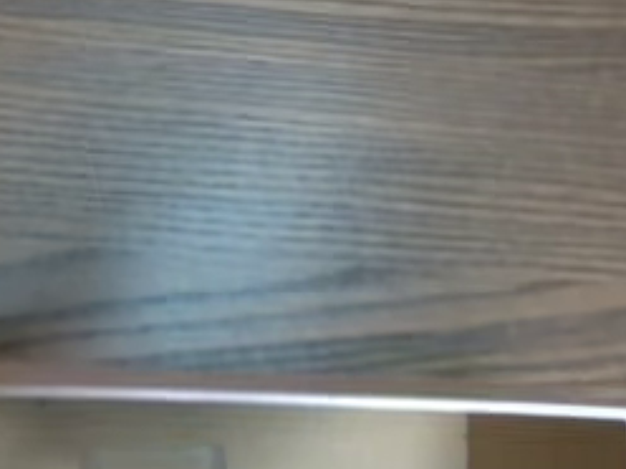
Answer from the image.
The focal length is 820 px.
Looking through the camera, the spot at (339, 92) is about 31.2 cm away.
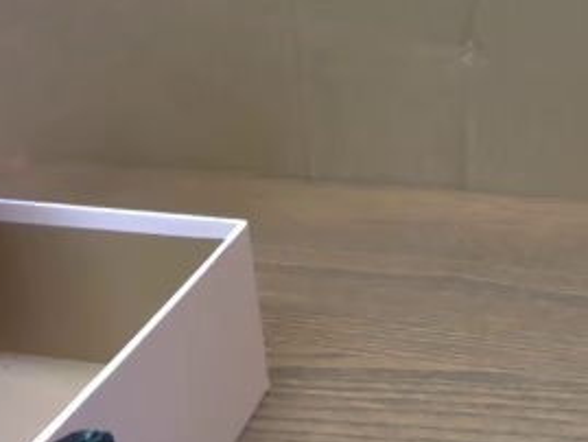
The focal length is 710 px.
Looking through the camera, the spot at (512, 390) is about 38.4 cm away.
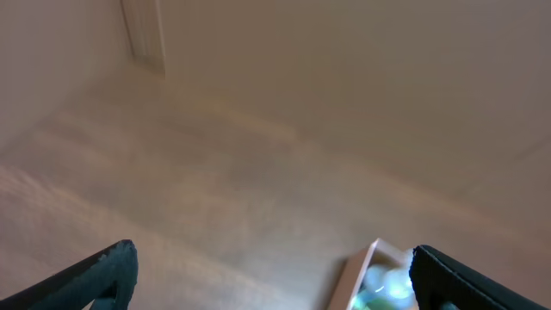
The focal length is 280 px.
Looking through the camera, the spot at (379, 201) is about 67.3 cm away.
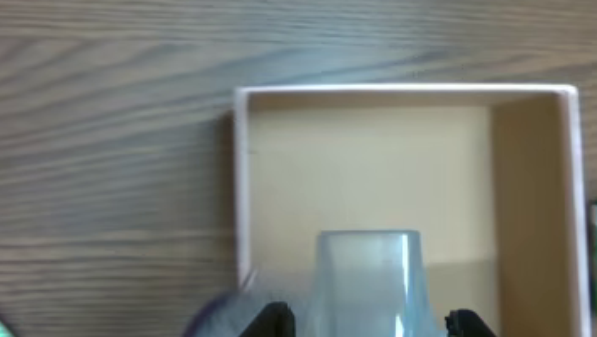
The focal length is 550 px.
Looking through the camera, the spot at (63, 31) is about 35.5 cm away.
